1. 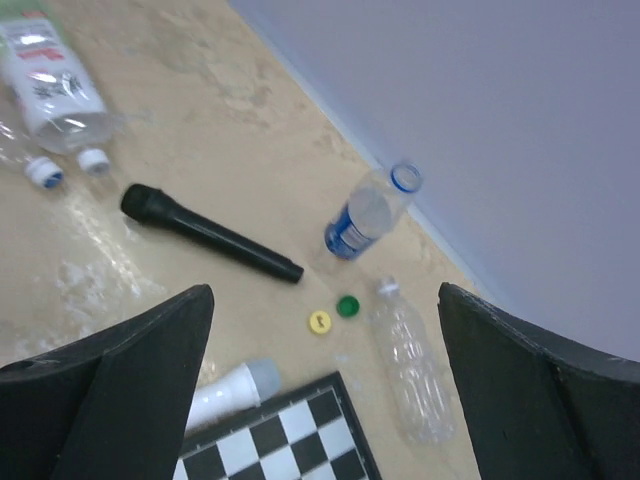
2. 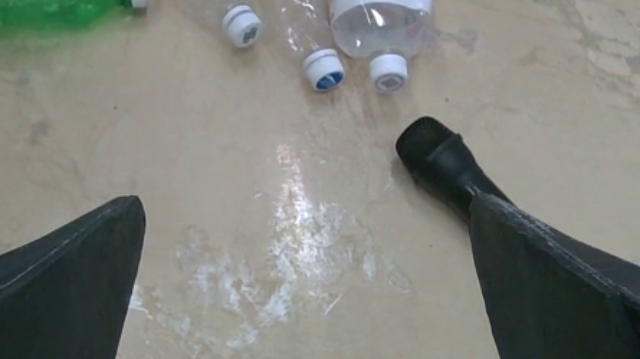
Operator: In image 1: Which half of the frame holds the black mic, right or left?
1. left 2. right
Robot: 1
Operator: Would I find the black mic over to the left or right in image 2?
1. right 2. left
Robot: 1
